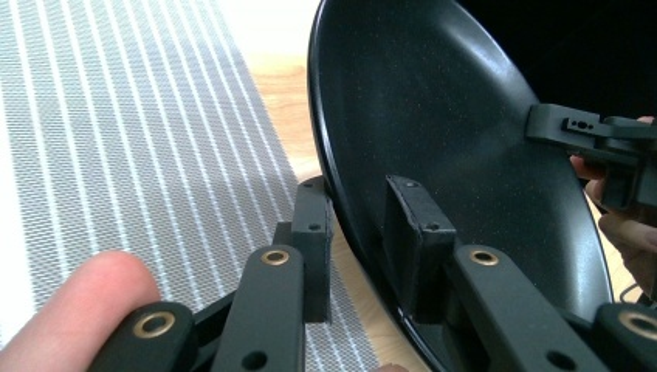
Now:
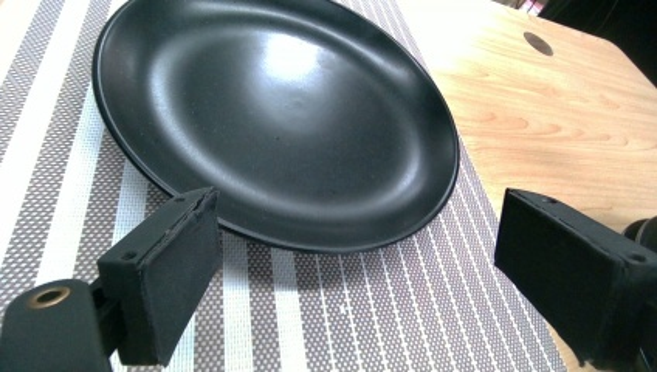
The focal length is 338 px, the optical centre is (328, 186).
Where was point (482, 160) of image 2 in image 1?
[285, 118]
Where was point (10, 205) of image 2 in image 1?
out of view
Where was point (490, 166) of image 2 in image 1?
[293, 124]
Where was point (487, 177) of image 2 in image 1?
[288, 135]
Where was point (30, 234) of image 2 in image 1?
out of view
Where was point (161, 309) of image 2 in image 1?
on the gripper
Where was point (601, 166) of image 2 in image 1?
hidden
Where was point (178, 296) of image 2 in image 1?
on the gripper
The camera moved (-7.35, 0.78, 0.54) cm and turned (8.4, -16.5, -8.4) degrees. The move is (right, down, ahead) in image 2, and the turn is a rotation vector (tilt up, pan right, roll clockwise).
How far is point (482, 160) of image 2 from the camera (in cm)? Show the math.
Match in image 1: (285, 118)
Lens distortion: small
Without the rotation = (285, 118) rotated by (-8.4, 16.5, 8.4) degrees = (389, 170)
Disparity in x = 389 - 482 = -93 px
Pixels from centre = 389 - 328 = 61 px
Depth = (focal length * move right - pixels from centre * move ahead) / disparity = (338 * (-7.35) - 61 * 0.54) / (-93) = (-2484.3 - 32.94) / (-93) = -2517.24 / (-93) = 27.1 cm
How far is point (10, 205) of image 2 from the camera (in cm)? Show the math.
Match in image 1: out of view, so can't triangulate
Depth by eye: about 13.4 cm
